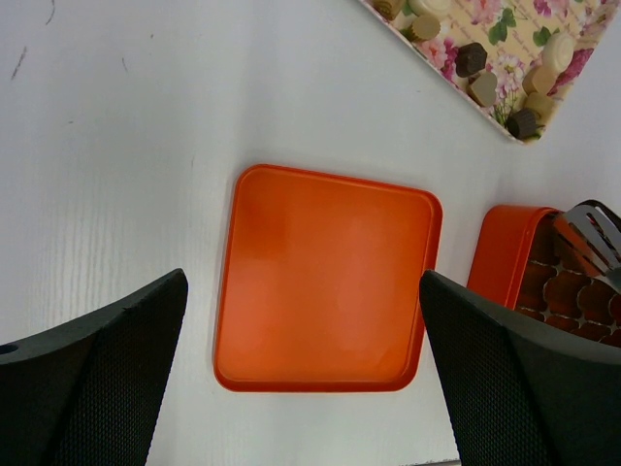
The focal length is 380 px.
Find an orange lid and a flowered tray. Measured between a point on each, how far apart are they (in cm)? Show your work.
Orange lid: at (331, 252), depth ≈ 32.6 cm
Flowered tray: at (514, 29), depth ≈ 34.8 cm
Difference in the image plane ≈ 26.7 cm
Depth difference = 34.8 - 32.6 = 2.2 cm
Total distance = √(difference in the image plane² + depth difference²) = √(26.7² + 2.2²) = 26.8 cm
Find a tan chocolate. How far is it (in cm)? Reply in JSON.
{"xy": [481, 89], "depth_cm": 33.2}
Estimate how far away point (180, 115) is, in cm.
28.1
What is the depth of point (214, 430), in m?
0.316
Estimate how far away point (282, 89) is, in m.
0.300
